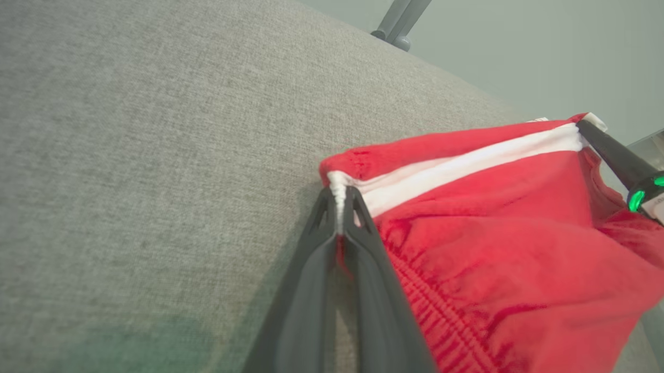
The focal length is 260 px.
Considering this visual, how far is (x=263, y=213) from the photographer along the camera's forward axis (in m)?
0.10

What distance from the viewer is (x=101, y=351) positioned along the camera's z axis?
6.6 centimetres

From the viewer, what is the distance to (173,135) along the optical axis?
99 millimetres

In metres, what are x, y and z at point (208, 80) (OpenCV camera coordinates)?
(-0.056, -0.049, 0.117)

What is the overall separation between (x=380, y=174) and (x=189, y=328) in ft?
0.33

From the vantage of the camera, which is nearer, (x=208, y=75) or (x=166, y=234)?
(x=166, y=234)

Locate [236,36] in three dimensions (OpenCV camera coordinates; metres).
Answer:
(-0.052, -0.082, 0.139)

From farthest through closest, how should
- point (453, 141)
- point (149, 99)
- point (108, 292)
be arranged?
point (453, 141) > point (149, 99) > point (108, 292)

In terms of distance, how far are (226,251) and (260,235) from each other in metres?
0.01

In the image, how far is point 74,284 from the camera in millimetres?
69

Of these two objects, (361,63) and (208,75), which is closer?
(208,75)

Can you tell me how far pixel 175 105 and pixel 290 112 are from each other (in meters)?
0.05

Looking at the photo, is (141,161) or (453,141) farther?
(453,141)

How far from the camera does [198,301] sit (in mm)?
80

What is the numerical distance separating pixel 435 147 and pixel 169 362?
0.489 ft

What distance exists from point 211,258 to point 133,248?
23 mm

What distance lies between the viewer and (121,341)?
0.07 m

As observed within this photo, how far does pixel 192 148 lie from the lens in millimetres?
99

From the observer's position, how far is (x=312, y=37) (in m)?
0.17

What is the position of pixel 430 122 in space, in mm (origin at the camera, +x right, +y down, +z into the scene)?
(67, -44, 177)

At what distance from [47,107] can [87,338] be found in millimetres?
77

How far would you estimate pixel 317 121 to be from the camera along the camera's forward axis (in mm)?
134

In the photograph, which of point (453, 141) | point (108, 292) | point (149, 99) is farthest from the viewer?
point (453, 141)
